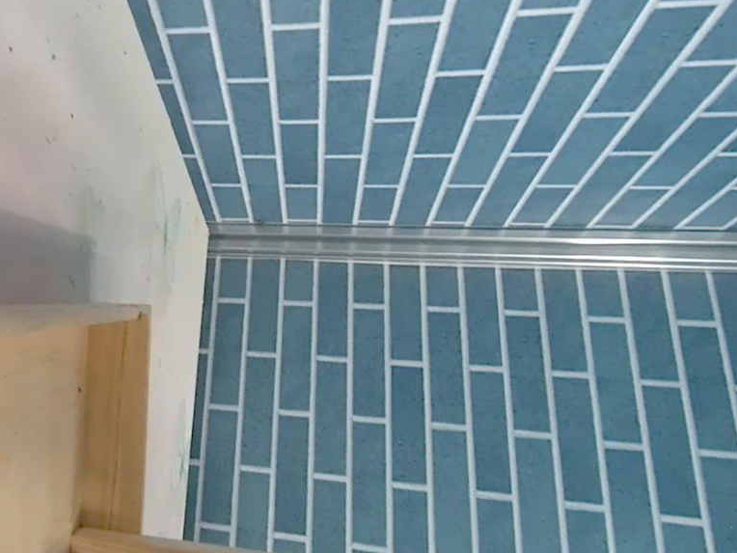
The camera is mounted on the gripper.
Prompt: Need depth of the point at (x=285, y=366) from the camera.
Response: Somewhere near 77.8 cm.

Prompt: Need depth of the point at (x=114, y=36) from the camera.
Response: Somewhere near 36.9 cm.

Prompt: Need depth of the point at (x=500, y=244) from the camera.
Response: Somewhere near 83.0 cm.

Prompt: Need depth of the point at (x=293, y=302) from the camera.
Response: Somewhere near 80.1 cm.

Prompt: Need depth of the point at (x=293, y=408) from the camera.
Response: Somewhere near 76.5 cm.

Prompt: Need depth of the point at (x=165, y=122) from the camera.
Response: Somewhere near 51.2 cm.

